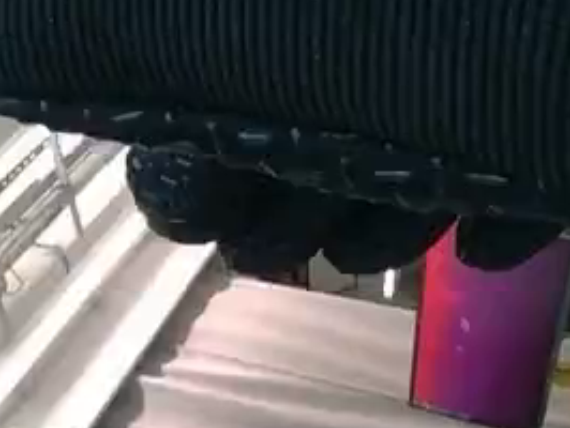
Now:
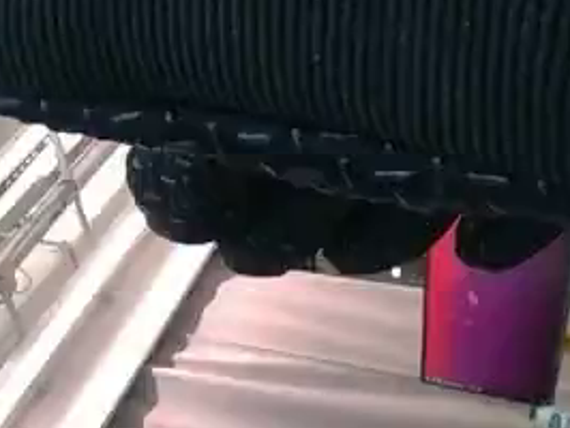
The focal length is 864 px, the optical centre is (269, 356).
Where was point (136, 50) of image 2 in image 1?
on the gripper
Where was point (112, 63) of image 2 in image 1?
on the gripper
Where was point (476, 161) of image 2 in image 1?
on the gripper
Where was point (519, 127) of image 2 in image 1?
on the gripper
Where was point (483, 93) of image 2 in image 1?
on the gripper
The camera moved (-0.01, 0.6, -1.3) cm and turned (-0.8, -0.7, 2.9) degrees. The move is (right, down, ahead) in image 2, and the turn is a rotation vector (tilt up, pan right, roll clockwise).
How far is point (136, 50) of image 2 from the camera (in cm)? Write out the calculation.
In image 1: it moves with the camera, so can't triangulate
Estimated depth ≈ 7.1 cm
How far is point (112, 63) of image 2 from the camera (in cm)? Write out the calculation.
In image 1: it moves with the camera, so can't triangulate
Estimated depth ≈ 7.3 cm
